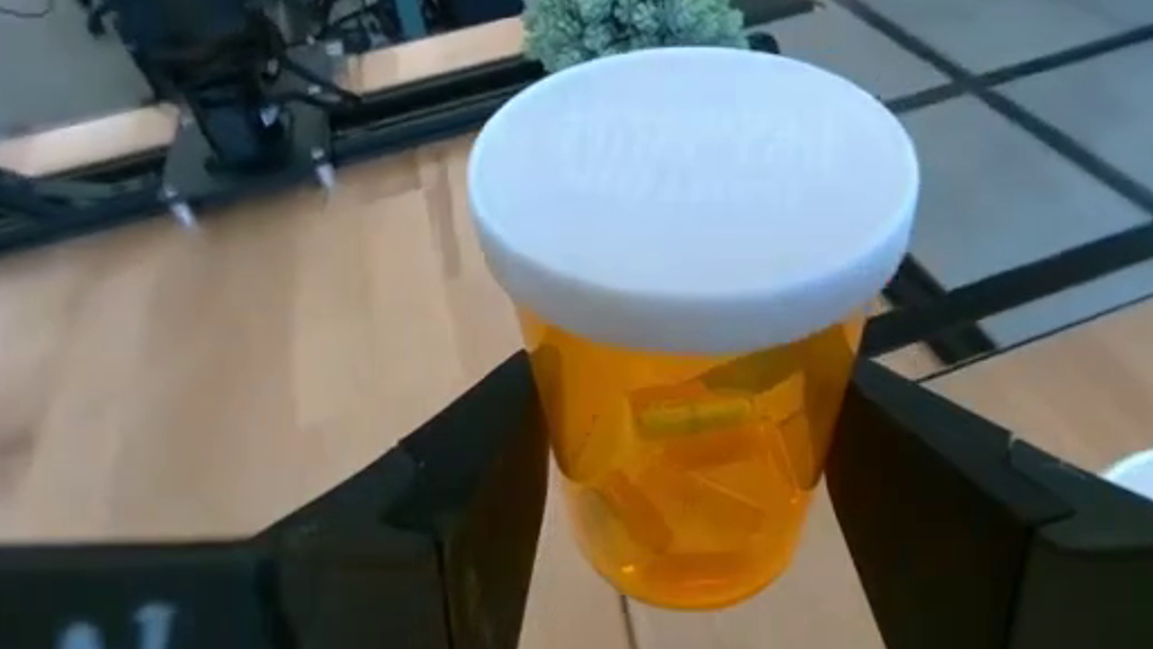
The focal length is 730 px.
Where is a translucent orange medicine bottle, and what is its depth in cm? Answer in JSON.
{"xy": [696, 172], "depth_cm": 7.9}
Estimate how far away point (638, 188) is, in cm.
7.7
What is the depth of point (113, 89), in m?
2.283
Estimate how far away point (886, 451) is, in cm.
8.6
